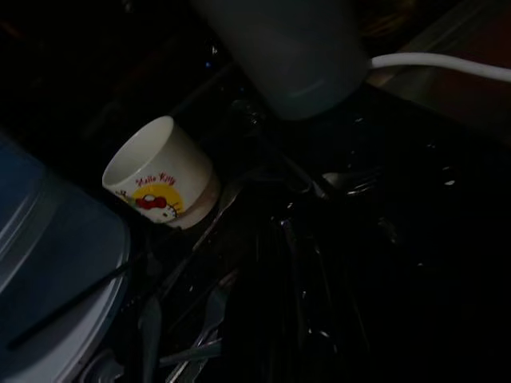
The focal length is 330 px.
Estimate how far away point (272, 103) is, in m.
0.33
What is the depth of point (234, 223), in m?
0.28
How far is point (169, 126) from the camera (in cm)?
29.1
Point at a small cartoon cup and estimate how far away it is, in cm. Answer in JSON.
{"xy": [156, 175], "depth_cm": 27.1}
